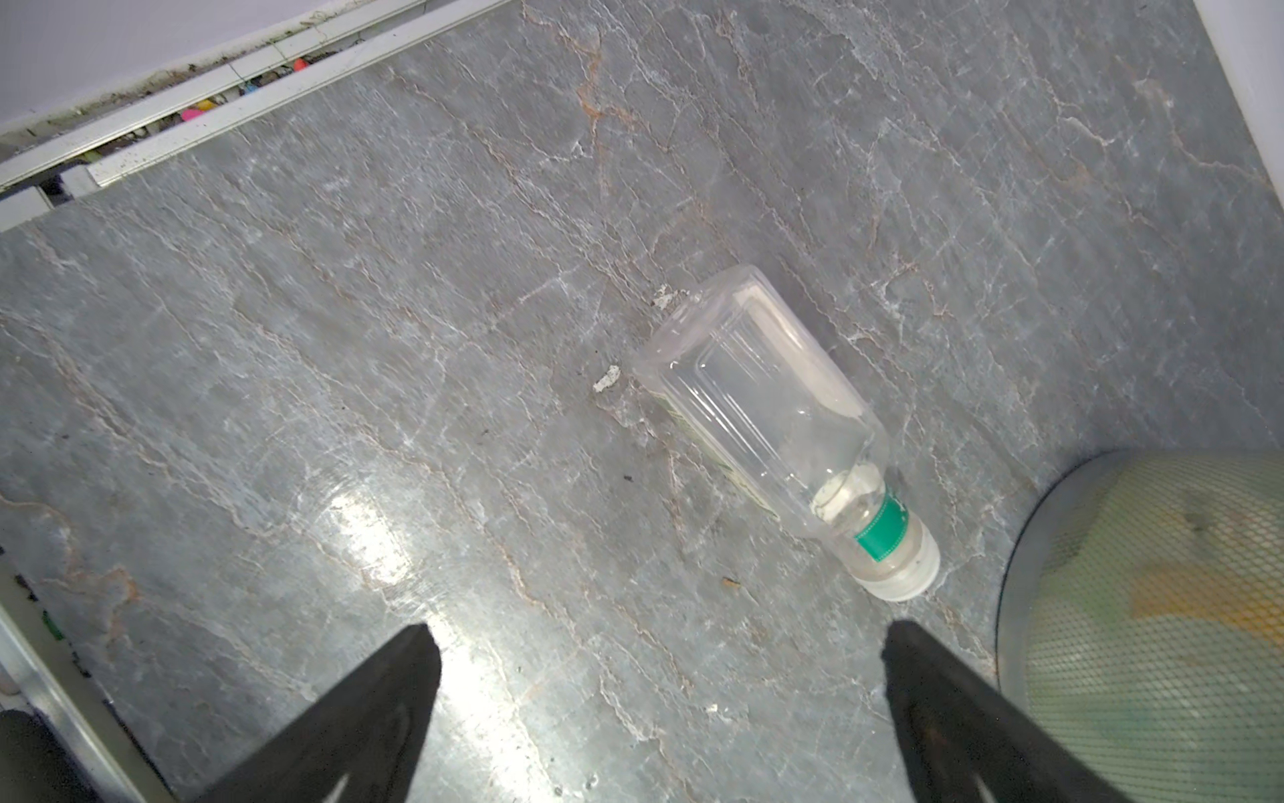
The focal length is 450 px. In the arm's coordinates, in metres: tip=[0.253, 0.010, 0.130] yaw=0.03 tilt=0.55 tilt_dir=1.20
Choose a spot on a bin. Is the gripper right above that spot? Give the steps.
Bin: at (1145, 591)
Going straight down, the gripper lands at: (584, 521)
Gap right in the picture ≈ 0.249 m
Gap up in the picture ≈ -0.030 m
Picture right, in the arm's axes = (cos(yaw), sin(yaw)) = (cos(0.03), sin(0.03)) = (1.000, 0.030)
Picture up, in the arm's axes = (-sin(yaw), cos(yaw)) = (-0.030, 1.000)
Move = gap right × picture right + gap up × picture up = 0.249 × (1.000, 0.030) + (-0.030) × (-0.030, 1.000) = (0.250, -0.023) m
Goal = tip + move = (0.253, 0.010) + (0.250, -0.023) = (0.503, -0.013) m
Distance to move = √(0.250² + (-0.023)²) = 0.251 m
Lined up (within 0.02 m)? 0.251 ≥ 0.02, so no
